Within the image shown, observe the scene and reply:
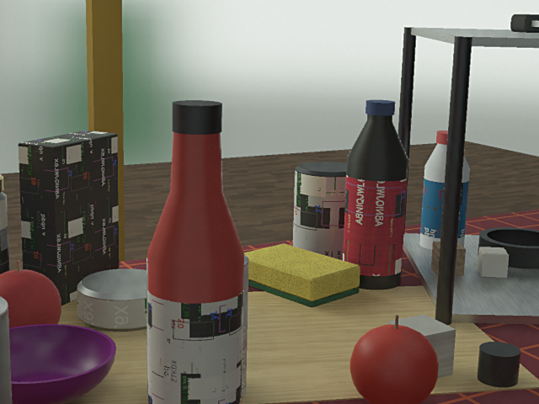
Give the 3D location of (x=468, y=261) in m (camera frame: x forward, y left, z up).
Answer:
(1.013, -0.226, -0.067)

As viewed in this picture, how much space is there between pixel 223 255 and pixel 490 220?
79.7cm

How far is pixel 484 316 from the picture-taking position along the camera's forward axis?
83.9cm

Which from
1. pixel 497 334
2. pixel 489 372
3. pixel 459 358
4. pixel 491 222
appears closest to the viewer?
pixel 489 372

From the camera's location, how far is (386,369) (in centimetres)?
62.8

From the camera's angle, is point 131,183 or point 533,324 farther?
point 131,183

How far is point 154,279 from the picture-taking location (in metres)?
0.540

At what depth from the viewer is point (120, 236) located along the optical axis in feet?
8.986

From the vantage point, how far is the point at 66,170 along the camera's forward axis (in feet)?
2.756

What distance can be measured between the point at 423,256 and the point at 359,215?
0.147 m

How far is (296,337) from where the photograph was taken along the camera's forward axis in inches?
31.25

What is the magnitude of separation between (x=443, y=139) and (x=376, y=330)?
0.437 metres

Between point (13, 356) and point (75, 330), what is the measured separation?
5.1cm

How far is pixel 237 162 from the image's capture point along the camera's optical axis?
18.943 ft

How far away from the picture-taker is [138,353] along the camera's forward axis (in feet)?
2.457

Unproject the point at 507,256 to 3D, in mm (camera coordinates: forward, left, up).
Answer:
(947, -252, -58)

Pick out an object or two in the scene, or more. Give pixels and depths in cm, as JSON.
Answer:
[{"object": "box", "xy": [69, 207], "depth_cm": 85.0}, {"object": "cylinder", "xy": [498, 364], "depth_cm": 69.5}]

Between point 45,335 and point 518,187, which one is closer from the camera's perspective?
point 45,335
